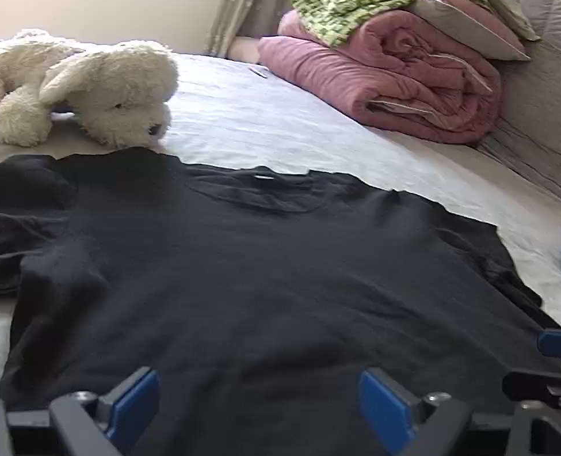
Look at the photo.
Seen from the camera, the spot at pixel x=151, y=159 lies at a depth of 39.4cm.
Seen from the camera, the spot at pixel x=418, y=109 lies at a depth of 98.3cm.
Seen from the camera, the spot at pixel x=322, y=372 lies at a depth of 21.4cm.
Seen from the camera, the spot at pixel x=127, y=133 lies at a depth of 42.2cm.
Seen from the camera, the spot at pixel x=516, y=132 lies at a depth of 105.4cm.
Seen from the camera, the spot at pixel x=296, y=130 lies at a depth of 68.9cm.
